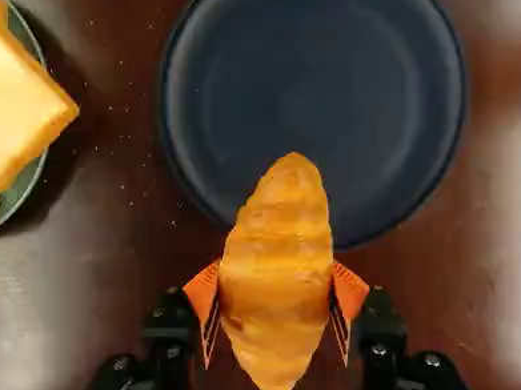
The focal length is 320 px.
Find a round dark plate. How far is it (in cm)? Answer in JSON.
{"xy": [313, 51], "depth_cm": 27.3}
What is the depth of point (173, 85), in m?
0.273
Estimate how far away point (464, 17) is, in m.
0.268
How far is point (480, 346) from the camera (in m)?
0.291
